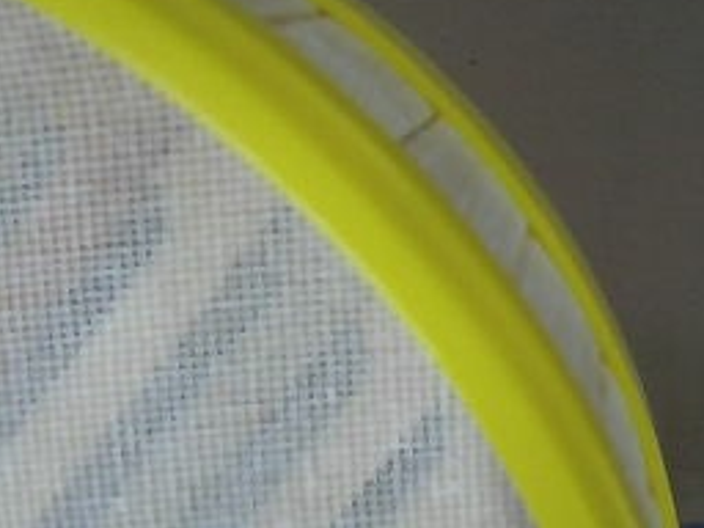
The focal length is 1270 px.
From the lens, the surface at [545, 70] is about 10.5 in away.
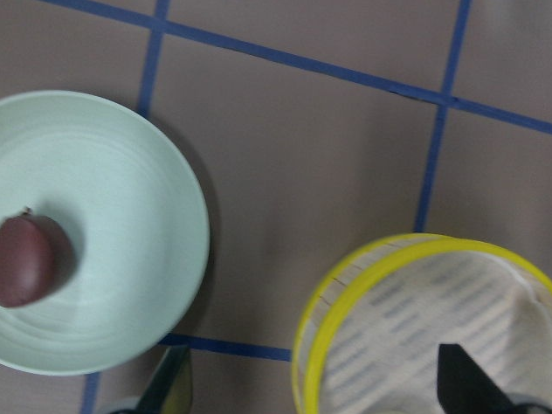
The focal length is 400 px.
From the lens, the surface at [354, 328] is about 11.2 in away.
